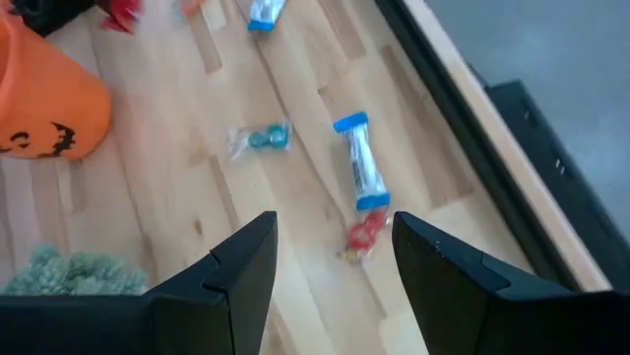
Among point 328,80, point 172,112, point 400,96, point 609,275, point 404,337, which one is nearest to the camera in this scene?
point 404,337

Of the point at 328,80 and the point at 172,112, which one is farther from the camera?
the point at 172,112

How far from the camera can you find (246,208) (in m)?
0.337

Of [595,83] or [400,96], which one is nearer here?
[400,96]

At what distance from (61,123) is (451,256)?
15.66 inches

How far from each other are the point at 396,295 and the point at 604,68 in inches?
47.09

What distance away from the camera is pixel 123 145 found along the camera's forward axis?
395mm

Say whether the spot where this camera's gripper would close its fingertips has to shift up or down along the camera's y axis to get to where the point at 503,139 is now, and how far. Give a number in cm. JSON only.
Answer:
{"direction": "up", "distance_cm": 5.0}

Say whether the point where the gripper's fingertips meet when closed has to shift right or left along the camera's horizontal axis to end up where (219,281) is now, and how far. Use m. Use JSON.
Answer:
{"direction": "left", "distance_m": 0.029}

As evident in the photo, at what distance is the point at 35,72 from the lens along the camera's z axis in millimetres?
293

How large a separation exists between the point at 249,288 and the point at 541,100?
1.248m

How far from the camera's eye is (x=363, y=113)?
0.302 m

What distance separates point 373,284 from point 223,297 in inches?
10.01

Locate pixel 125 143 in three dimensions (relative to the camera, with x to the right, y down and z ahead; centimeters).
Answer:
(-23.2, -4.0, 39.4)

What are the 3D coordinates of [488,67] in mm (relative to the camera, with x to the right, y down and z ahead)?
(600, -369, 1089)

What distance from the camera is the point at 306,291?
1.001 feet

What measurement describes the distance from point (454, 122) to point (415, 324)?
182 millimetres

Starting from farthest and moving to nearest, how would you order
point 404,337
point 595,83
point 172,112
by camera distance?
point 595,83 → point 172,112 → point 404,337

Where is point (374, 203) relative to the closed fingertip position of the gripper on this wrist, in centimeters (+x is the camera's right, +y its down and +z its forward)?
(4.5, 0.7, 18.2)

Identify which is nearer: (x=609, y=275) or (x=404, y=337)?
(x=404, y=337)

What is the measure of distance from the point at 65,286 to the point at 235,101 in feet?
0.763

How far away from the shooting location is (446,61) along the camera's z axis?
299 millimetres

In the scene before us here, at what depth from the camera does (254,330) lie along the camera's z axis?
8.0 centimetres

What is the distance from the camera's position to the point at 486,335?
0.060m

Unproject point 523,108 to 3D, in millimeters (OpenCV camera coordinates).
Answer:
(401, -127, 607)

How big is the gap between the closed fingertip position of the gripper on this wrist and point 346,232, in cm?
20.1

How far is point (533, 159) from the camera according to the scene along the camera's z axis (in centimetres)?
58.5
